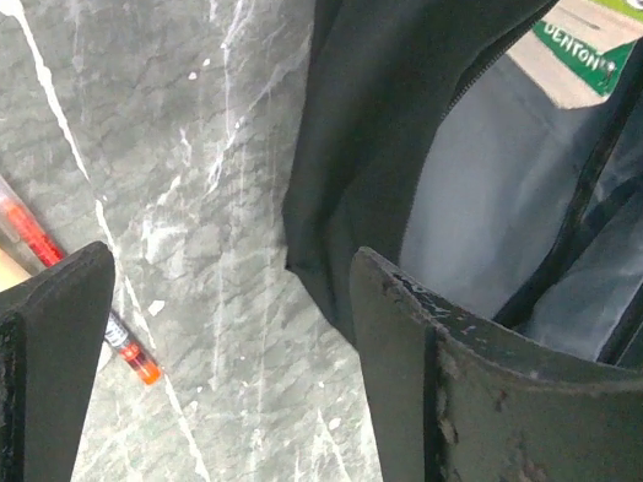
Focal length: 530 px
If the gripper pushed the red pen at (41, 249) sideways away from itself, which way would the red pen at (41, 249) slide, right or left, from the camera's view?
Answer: Left.
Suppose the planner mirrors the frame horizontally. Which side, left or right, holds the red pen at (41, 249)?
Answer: Right.
